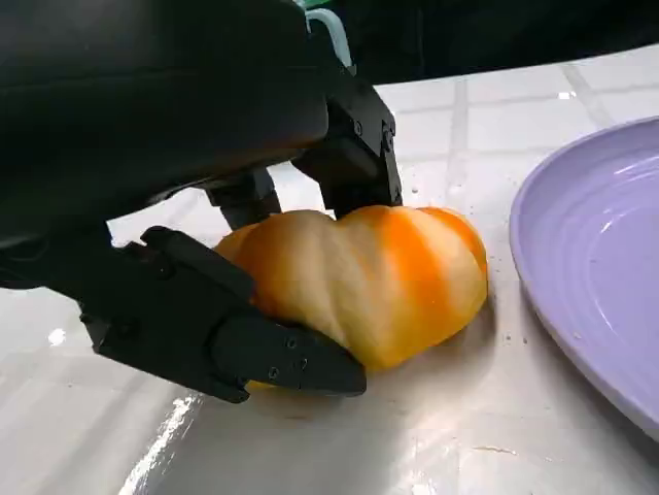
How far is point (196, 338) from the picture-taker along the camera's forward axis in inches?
3.35

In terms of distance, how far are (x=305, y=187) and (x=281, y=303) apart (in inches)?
6.87

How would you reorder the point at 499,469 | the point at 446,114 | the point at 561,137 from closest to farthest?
the point at 499,469, the point at 561,137, the point at 446,114

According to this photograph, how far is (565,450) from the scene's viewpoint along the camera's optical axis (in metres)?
0.110

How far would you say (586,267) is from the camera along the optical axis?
0.151 meters

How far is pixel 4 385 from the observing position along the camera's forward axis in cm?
17.7

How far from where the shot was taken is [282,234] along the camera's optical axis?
120 mm

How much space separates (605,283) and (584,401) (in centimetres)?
4.8

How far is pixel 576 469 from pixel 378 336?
0.204 ft

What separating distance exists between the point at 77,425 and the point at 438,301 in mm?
141

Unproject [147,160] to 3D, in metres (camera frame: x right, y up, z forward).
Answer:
(-0.029, 0.014, 0.062)

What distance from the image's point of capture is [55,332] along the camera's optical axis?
0.199 metres

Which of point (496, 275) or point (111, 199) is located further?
point (496, 275)

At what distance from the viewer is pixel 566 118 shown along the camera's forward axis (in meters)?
0.281

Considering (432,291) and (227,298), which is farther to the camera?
(432,291)

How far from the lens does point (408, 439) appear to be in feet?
0.399

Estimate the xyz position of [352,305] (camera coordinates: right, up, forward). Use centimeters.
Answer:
(0.5, -1.6, 11.3)

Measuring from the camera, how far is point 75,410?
6.18 inches

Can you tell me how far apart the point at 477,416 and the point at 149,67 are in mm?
123

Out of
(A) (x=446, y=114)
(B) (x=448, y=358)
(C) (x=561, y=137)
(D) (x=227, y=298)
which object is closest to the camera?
(D) (x=227, y=298)

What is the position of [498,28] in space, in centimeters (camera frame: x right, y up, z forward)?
(21.1, 28.5, 51.7)

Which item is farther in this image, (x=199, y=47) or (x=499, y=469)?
(x=499, y=469)

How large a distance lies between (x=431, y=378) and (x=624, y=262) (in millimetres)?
86
